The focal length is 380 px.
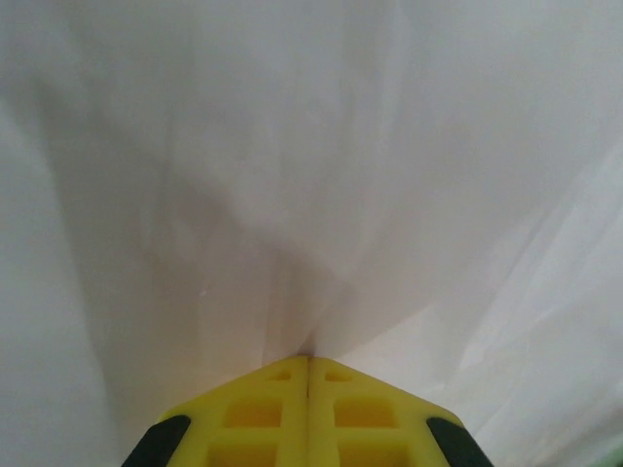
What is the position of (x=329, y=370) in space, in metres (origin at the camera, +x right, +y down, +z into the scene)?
(0.005, 0.029, 0.083)

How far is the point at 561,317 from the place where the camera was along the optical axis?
0.136 m

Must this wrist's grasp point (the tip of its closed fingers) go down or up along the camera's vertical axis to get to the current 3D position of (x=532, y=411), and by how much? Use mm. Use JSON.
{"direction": "down", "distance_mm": 48}

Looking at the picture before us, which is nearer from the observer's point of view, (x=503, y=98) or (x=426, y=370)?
(x=503, y=98)

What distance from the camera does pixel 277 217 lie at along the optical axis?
6.8 cm

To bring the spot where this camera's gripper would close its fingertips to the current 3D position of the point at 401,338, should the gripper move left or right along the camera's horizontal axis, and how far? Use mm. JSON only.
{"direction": "right", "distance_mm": 25}

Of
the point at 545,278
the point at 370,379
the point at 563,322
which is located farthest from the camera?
the point at 563,322

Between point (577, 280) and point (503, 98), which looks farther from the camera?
point (577, 280)

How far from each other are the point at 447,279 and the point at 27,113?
0.090 meters

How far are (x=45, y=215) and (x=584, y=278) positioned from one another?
0.150 metres

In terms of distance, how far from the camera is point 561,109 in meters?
0.081

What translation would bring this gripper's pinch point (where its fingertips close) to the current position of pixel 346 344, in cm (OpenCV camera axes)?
(0.9, -0.8, 0.1)

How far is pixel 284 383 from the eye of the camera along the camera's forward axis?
76mm

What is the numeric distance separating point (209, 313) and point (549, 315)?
119mm

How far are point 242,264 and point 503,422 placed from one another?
6.40 inches

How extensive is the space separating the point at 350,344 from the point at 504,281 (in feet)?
0.160

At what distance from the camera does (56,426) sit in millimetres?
74

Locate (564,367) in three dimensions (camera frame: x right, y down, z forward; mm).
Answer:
(113, 57, 165)

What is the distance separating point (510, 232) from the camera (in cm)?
9.7

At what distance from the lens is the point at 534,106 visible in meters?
0.078

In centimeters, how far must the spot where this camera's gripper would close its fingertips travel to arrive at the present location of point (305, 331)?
1.5

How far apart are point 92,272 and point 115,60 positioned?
32mm

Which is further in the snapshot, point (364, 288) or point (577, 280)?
point (577, 280)

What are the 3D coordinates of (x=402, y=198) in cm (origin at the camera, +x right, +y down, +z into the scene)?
(2.0, -0.8, 7.7)

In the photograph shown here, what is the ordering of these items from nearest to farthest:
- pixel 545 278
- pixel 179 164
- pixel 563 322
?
pixel 179 164
pixel 545 278
pixel 563 322

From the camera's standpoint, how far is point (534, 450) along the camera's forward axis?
0.694ft

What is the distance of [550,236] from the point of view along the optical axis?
10.5 cm
